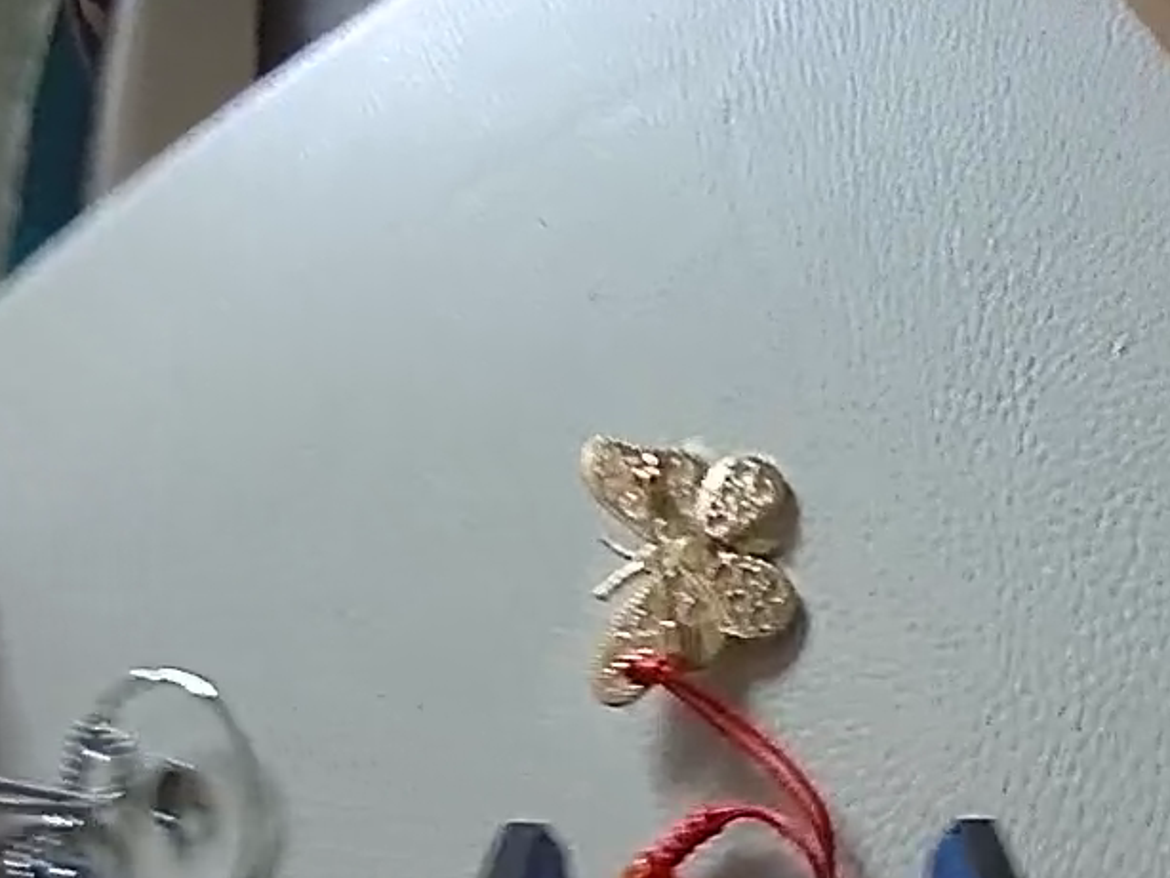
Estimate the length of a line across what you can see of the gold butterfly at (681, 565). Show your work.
True size ≈ 2.5 cm
Opposite edges: (610, 570), (783, 558)
Size in the image = sqrt((783 - 610)^2 + (570 - 558)^2) = 173 px
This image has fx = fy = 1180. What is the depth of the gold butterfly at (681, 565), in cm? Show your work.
Depth = focal length * true size / size in the image = 1180 * 2.5 / 173 = 17.1 cm
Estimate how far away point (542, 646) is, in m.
0.177
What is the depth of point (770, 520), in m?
0.166
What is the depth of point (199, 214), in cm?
25.7
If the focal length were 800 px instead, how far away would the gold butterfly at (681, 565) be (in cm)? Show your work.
Depth = focal length * true size / size in the image = 800 * 2.5 / 173 = 11.6 cm
